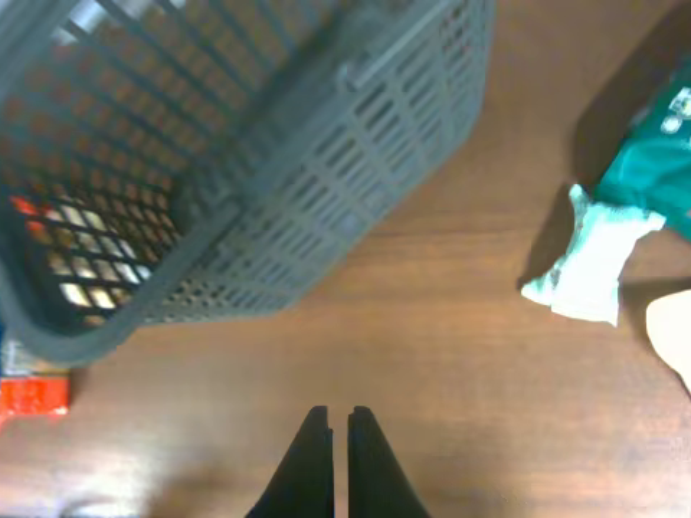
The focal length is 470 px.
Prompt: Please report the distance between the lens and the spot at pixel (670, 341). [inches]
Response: Maybe 16.0 inches.

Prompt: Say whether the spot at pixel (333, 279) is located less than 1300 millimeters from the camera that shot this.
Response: Yes

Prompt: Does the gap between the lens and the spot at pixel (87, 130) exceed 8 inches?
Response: Yes

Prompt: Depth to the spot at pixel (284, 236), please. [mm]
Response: Somewhere near 354 millimeters.

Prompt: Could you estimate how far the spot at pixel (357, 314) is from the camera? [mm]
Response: Depth: 518 millimeters.

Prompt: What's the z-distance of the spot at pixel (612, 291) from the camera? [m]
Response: About 0.423 meters from the camera.

